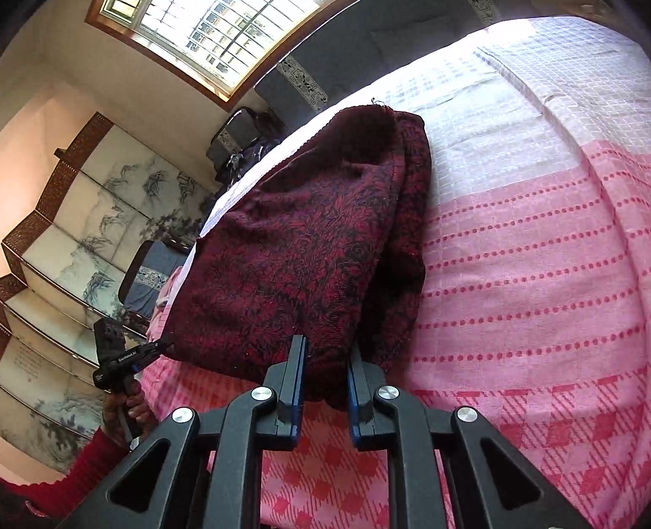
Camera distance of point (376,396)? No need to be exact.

roughly 3 in

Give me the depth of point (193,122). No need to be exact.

roughly 62 in

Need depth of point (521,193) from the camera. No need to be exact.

roughly 5 in

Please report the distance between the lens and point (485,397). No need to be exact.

roughly 4 in

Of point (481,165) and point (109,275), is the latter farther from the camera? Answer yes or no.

yes

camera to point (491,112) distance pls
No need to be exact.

roughly 7 in

